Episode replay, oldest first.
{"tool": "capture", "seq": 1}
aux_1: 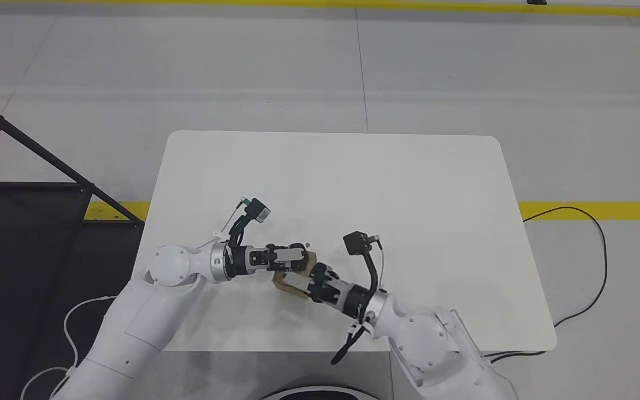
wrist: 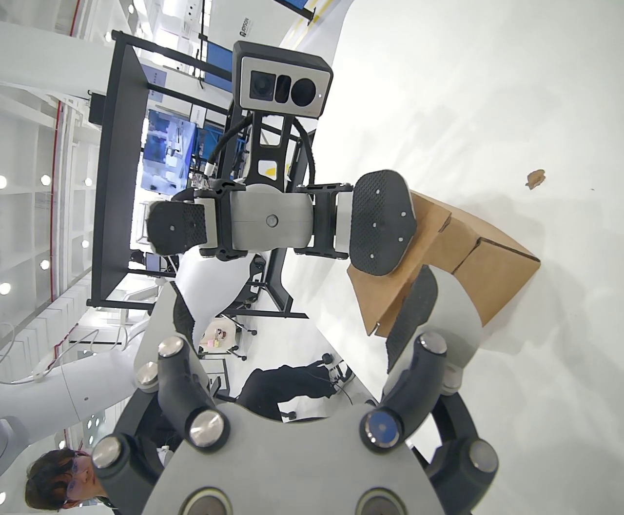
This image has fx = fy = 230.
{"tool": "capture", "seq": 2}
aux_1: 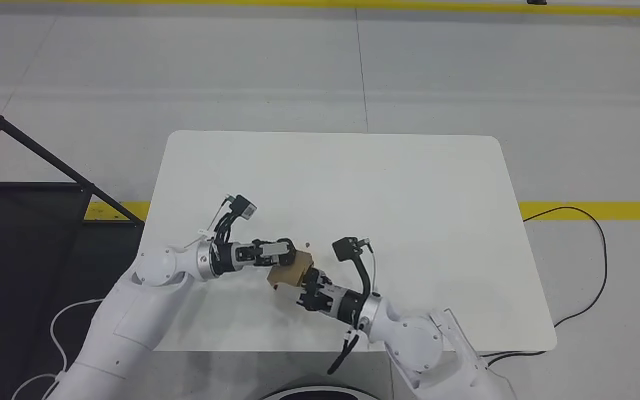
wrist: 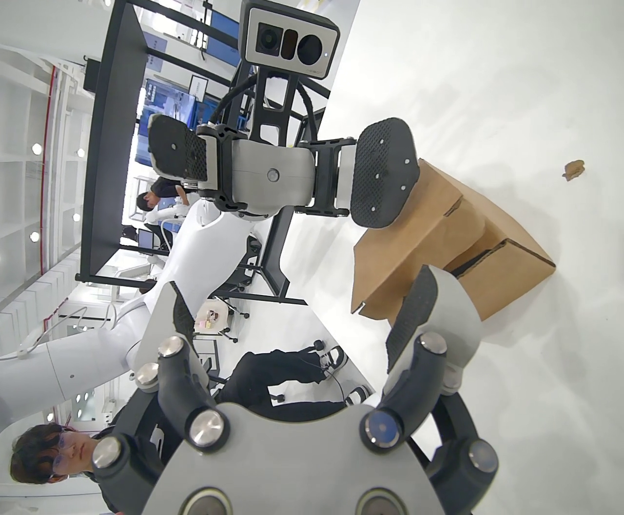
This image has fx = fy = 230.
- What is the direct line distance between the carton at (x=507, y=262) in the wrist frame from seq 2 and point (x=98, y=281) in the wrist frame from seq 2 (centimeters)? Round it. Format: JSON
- {"result_cm": 91}
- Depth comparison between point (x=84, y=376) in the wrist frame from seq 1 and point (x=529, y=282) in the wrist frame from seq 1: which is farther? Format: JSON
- {"result": "point (x=84, y=376) in the wrist frame from seq 1"}
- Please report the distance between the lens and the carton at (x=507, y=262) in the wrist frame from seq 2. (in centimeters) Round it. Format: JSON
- {"result_cm": 13}
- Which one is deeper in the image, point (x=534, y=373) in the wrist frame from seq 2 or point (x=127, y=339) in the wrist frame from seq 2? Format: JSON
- {"result": "point (x=127, y=339) in the wrist frame from seq 2"}
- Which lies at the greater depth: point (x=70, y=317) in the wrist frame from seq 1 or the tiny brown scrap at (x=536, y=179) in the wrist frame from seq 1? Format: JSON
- {"result": "point (x=70, y=317) in the wrist frame from seq 1"}
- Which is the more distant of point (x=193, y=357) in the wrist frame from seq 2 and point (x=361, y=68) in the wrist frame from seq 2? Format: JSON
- {"result": "point (x=361, y=68) in the wrist frame from seq 2"}
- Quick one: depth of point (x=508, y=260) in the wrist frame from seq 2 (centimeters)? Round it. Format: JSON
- {"result_cm": 13}
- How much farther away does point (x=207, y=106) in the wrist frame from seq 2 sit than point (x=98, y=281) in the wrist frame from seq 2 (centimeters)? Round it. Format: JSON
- {"result_cm": 223}
